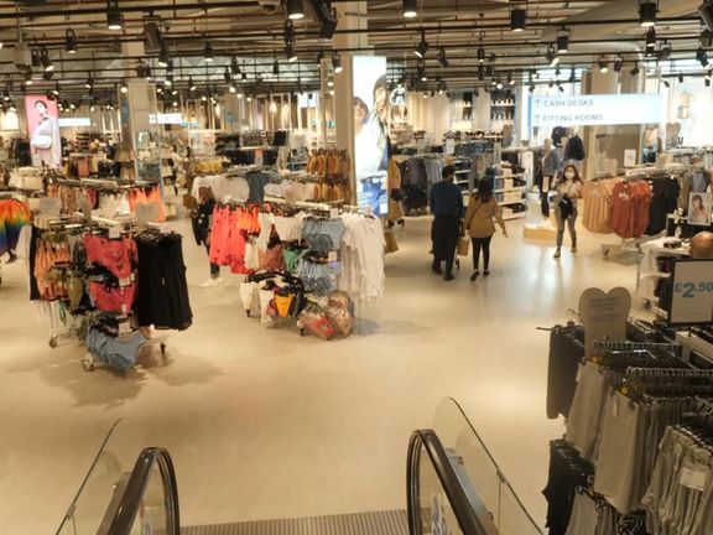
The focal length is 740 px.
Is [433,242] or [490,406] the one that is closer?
[490,406]

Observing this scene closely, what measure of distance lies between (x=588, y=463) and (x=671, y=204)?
9.16 metres

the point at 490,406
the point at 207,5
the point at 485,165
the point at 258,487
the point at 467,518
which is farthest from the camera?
the point at 485,165

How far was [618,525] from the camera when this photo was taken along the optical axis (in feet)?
10.6

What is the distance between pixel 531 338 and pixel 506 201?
9213 mm

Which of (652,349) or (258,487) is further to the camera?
(258,487)

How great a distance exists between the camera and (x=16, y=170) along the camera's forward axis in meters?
17.2

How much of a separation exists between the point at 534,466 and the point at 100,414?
3568mm

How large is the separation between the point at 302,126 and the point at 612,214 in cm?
2073

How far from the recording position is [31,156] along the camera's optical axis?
2194cm

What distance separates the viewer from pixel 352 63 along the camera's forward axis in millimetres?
10750

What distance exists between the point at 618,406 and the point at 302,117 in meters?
28.6

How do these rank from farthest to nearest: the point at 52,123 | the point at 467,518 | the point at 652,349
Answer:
the point at 52,123
the point at 652,349
the point at 467,518

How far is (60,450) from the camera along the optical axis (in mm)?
5551

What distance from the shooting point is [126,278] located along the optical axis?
6711 millimetres

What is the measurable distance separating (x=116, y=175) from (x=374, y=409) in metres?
15.2

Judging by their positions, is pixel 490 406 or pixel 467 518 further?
pixel 490 406

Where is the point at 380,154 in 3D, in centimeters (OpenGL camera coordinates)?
(37, 176, -1143)

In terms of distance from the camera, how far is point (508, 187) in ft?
54.9

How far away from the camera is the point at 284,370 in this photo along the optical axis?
705cm

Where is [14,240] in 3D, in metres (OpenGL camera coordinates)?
(-4.91, 0.38, -10.57)

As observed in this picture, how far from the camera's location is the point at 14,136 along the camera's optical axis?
101ft

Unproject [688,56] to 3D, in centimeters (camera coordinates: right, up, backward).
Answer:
(1005, 638, -2227)
